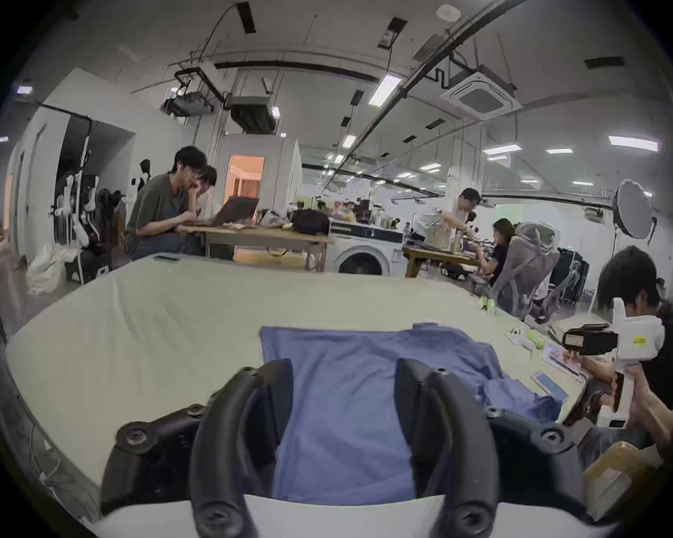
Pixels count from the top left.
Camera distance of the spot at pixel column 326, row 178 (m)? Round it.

8.0

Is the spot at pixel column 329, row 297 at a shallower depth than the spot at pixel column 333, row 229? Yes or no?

yes

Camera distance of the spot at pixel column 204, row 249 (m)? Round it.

1.3

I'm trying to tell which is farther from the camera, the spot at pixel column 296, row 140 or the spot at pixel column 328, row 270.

spot at pixel column 296, row 140

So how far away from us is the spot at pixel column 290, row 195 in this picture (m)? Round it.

6.3

